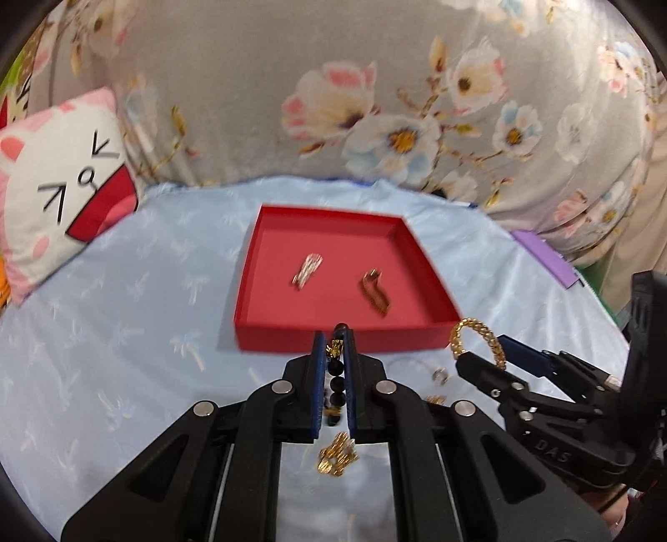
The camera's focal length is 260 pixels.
[INFO] depth of point column 269, row 143: 47.4 centimetres
[INFO] point column 535, row 249 z distance from camera: 57.8 centimetres
[INFO] point column 178, row 246 depth from viewpoint: 34.4 centimetres
[INFO] which farther point column 317, row 281 vs point column 186, row 159: point column 186, row 159
[INFO] point column 186, row 159 to point column 535, row 249 straight line: 93.5 centimetres
